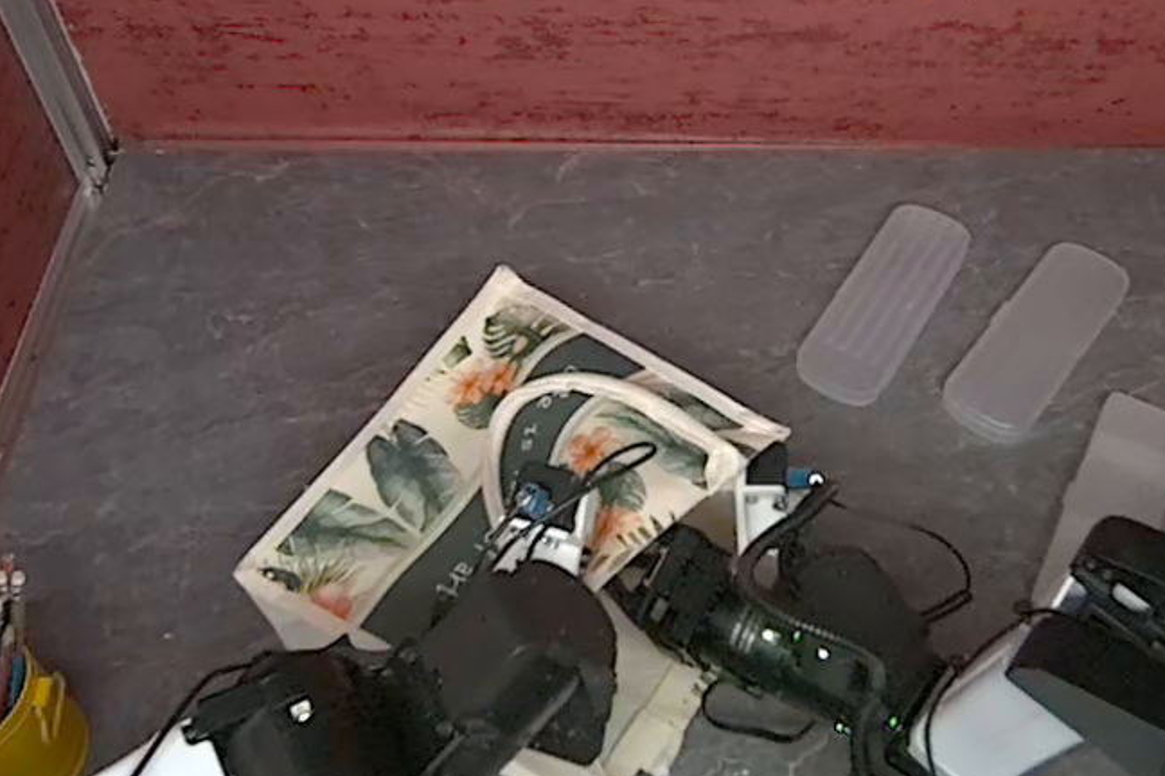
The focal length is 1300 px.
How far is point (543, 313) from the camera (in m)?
0.949
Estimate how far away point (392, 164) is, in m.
1.215
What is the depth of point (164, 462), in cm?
102.6
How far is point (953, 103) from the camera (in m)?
1.226
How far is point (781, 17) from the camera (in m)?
1.141
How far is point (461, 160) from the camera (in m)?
1.227
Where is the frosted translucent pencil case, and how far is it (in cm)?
(1020, 365), 107.6 cm
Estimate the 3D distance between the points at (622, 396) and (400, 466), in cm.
16.5
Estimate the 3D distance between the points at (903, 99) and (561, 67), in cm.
32.0
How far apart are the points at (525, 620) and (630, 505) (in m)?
0.230
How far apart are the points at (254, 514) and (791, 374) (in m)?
0.436
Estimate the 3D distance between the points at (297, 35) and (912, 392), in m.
0.623
